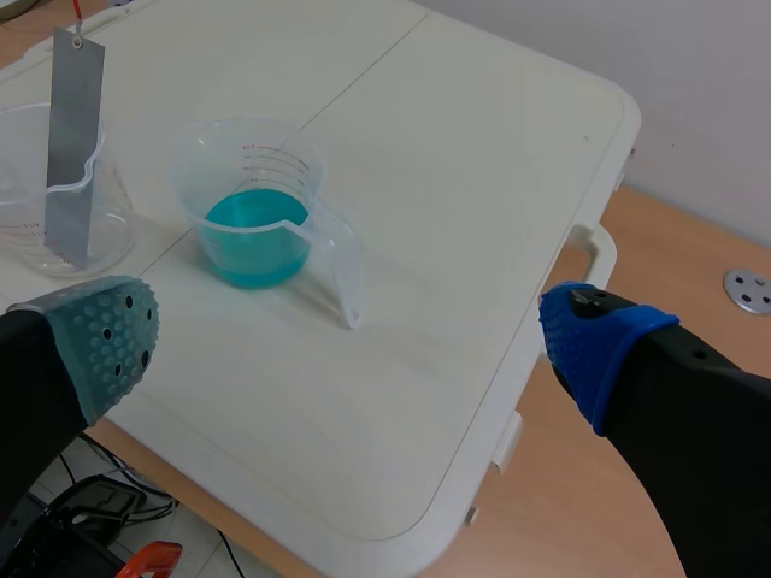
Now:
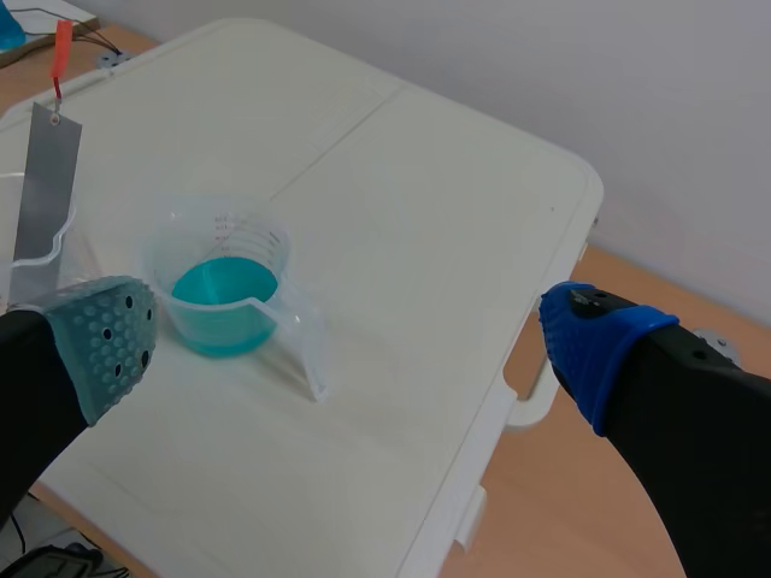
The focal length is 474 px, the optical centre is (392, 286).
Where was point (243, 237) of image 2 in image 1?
[272, 166]
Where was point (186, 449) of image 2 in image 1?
[224, 376]
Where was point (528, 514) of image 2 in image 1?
[557, 449]
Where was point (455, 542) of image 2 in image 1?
[492, 464]
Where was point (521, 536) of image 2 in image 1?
[550, 469]
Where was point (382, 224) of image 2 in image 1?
[410, 157]
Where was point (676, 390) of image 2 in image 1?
on the gripper
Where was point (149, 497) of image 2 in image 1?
[192, 420]
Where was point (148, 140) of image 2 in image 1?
[169, 77]
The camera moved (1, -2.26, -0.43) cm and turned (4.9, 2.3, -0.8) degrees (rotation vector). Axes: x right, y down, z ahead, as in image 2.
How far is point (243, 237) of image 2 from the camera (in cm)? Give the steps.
Same point in image 1: (272, 166)
Lens distortion: small
Corrected for the turn = (272, 166) rotated by (-4.9, -2.3, 0.8) degrees = (255, 205)
Disparity in y = 205 − 237 = -32 px
Pixels from centre = 205 − 286 = -81 px
Depth = (focal length × move down − pixels from centre × move ahead) ÷ disparity = (474 × (-2.26) − (-81) × (-0.43)) ÷ (-32) = (-1071.24 − 34.83) ÷ (-32) = -1106.07 ÷ (-32) = 34.6 cm
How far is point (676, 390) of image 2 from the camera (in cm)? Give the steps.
Same point in image 1: it moves with the camera, so can't triangulate
Estimated depth ≈ 7.7 cm
